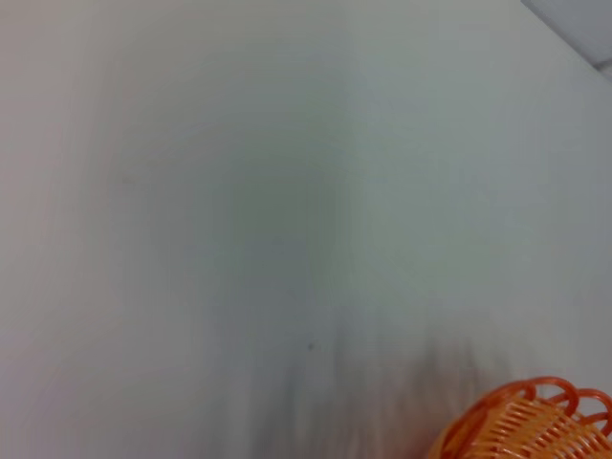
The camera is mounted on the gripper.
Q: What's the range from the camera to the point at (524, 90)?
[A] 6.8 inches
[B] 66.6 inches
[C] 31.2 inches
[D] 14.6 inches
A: [D] 14.6 inches
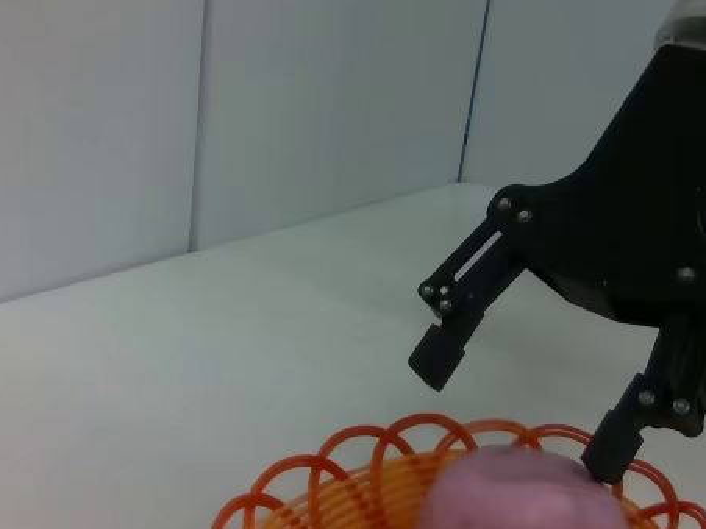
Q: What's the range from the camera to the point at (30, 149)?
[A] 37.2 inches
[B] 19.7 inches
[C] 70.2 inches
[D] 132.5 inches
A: [B] 19.7 inches
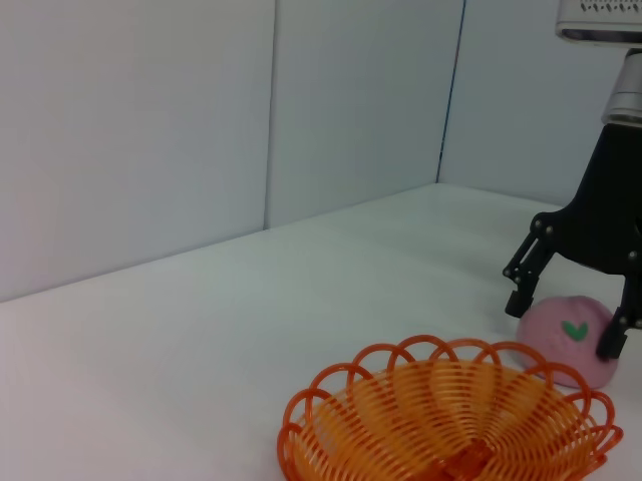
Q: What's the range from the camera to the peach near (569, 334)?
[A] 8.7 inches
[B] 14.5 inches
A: [B] 14.5 inches
